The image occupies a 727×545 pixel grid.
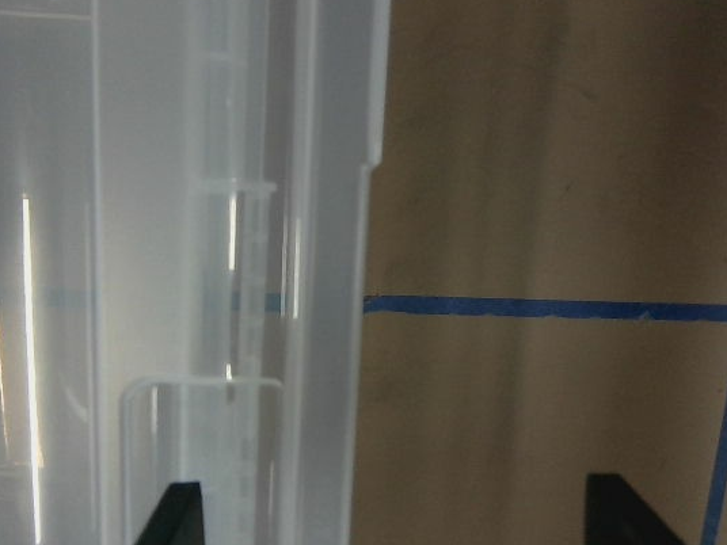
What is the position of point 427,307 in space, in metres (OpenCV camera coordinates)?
(0.035, 0.019, 0.343)

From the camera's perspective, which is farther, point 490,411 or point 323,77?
point 490,411

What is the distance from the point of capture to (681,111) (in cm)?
33.4

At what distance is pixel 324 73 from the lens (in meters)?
0.312

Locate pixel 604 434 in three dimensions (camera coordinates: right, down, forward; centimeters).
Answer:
(13.8, 9.3, 36.9)

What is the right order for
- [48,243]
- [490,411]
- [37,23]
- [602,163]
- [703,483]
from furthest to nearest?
[703,483], [490,411], [602,163], [48,243], [37,23]

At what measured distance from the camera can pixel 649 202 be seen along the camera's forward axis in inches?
13.48

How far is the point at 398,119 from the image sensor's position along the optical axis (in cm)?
32.0

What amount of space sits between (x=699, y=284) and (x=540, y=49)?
0.157 m

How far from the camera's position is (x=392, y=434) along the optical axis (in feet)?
1.168

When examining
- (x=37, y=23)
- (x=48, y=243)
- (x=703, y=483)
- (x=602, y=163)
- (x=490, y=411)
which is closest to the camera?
(x=37, y=23)

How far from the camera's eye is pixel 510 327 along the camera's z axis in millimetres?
350

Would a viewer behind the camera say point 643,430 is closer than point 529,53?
No

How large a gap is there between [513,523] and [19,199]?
32.5 centimetres

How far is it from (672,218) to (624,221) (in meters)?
0.027

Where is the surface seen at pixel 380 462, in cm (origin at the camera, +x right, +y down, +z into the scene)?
(0.9, 10.8, 35.9)

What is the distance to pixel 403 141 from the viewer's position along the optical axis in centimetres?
32.3

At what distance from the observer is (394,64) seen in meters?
0.314

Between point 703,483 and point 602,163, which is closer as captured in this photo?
point 602,163

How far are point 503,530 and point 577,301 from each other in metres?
0.143

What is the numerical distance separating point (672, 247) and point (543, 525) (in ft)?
0.580

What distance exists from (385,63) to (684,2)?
0.155 m

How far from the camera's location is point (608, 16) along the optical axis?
1.049 feet
